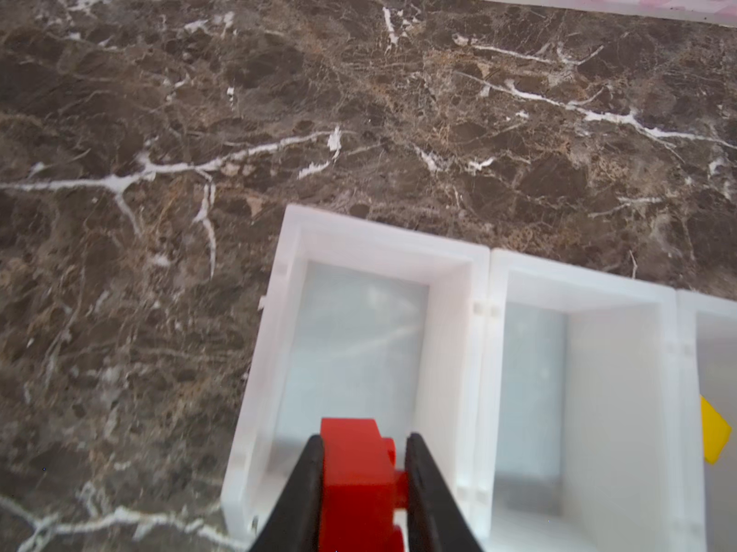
### Can you measure the white containers at (483, 335) to the red lego at (353, 470), in meters? Number only.
0.117

### Is distance camera to the white containers at (483, 335) smaller than 0.1m? Write 1 for yes and 0 for no.
0

### How far is the surface at (559, 492) from where the picture was taken, in meters? Number only.
0.238

### Give me the range from the camera to the red lego at (353, 470). Answer in meters. Number only.
0.079

### I'd like the distance from the camera to the surface at (220, 273). Answer in meters. Number only.
0.237

### The surface at (467, 100) is how far from the camera, in meters? Number only.
0.296

### Range to the surface at (422, 486), in meters? Number only.
0.072

### Work out how far the surface at (111, 528) is from the camera's viewpoint. Answer in meters. Number only.
0.200

